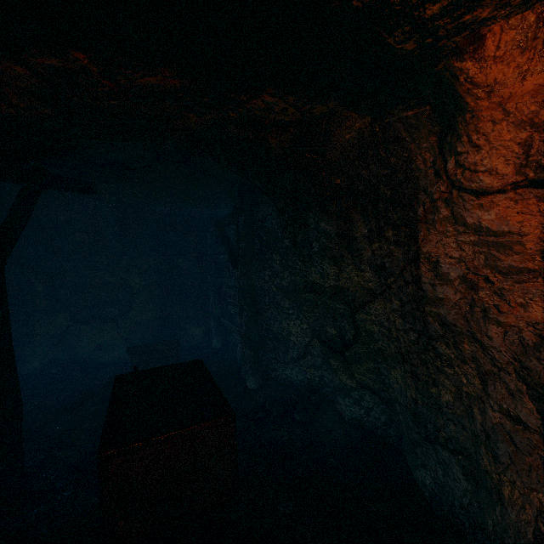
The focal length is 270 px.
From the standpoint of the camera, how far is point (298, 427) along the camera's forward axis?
4629 millimetres

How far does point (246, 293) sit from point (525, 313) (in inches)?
184

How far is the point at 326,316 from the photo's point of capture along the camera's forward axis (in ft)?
14.6

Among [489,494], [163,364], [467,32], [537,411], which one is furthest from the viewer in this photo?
[163,364]

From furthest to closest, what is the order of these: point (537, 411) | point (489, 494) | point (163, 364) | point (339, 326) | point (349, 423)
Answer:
point (163, 364), point (349, 423), point (339, 326), point (489, 494), point (537, 411)

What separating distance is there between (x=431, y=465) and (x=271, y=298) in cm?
427

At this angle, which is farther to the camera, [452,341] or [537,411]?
[452,341]

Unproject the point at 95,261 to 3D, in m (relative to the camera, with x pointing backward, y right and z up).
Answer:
(-7.86, -5.09, 0.31)

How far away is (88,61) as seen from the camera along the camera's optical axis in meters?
2.14

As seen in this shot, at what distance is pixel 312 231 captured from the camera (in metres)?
4.47

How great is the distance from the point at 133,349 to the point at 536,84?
753 cm

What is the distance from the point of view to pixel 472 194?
7.60 feet

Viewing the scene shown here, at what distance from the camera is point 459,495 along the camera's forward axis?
2.74 m

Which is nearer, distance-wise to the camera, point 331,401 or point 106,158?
point 106,158

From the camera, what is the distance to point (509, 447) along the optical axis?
7.37ft

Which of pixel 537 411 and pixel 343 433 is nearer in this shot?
pixel 537 411

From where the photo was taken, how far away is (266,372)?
6.61 m

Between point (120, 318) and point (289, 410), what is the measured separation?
5947 mm

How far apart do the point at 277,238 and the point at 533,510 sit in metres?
4.89

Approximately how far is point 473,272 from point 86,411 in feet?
22.2

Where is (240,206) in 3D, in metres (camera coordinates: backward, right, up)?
(-5.95, -0.70, 1.42)

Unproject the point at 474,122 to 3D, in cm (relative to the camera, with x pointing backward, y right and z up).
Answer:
(-215, 161, 118)

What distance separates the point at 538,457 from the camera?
2.04 meters
